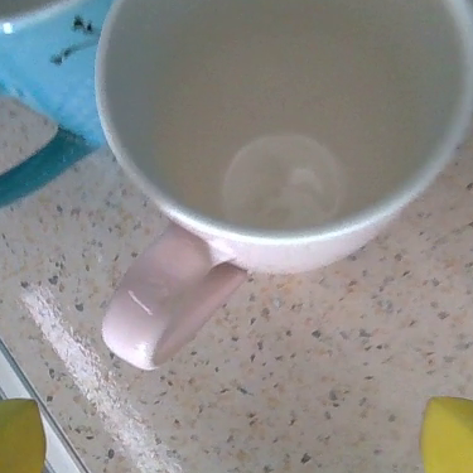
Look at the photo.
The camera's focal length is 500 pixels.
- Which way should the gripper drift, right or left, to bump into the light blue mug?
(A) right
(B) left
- (B) left
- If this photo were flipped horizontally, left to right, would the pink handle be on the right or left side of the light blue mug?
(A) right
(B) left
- (B) left
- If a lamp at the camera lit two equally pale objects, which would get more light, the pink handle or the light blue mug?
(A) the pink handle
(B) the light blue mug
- (A) the pink handle
